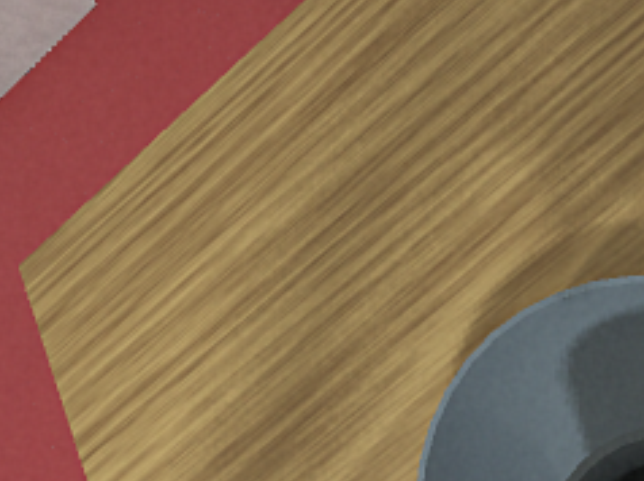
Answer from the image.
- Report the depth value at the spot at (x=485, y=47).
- 0.321 m
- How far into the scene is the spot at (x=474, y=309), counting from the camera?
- 0.270 m
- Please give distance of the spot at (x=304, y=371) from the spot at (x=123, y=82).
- 1.978 m
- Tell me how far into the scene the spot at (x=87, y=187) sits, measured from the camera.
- 2.000 m
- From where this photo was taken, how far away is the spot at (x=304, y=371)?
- 0.316 m
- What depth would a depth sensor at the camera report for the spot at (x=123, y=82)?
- 2.093 m
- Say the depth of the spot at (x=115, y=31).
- 2.221 m
